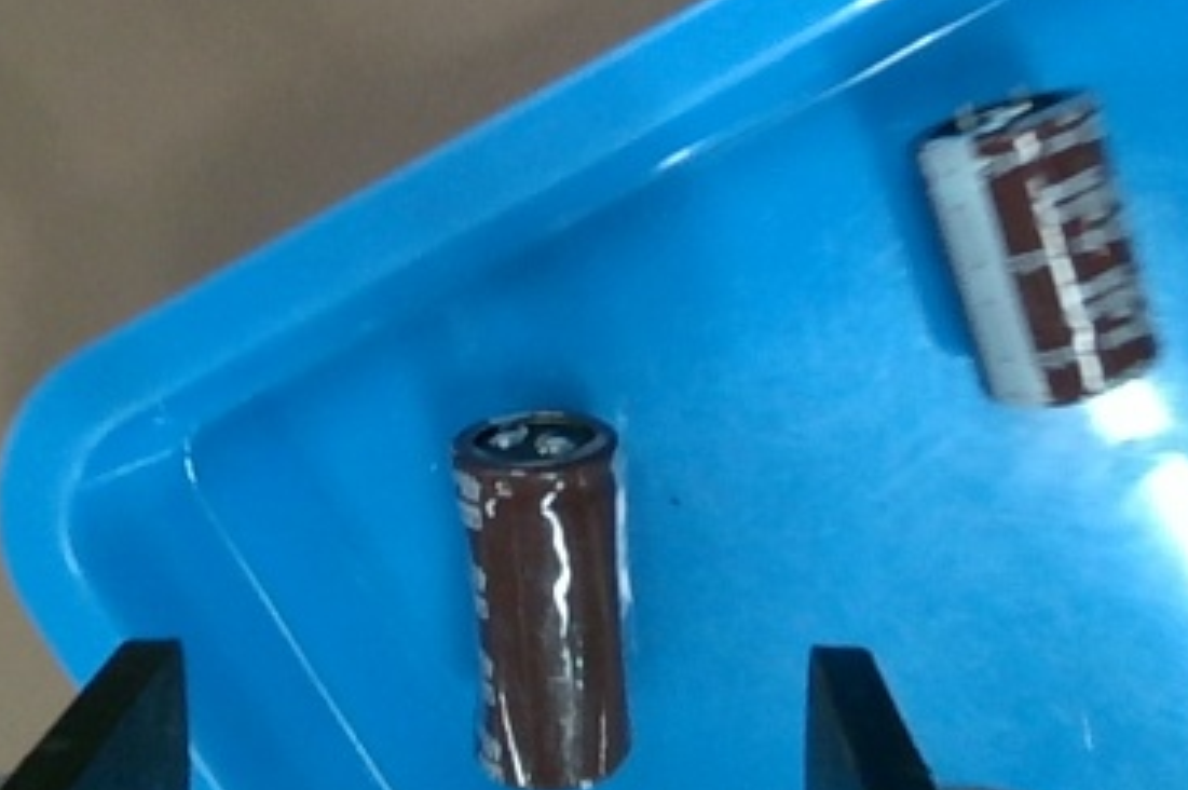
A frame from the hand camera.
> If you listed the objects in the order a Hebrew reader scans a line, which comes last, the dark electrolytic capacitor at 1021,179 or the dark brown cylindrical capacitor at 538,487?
The dark brown cylindrical capacitor.
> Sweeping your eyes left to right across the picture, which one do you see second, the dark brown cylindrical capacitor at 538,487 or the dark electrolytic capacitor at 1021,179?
The dark electrolytic capacitor.
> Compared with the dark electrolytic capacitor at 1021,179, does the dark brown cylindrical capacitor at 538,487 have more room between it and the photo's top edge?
Yes.
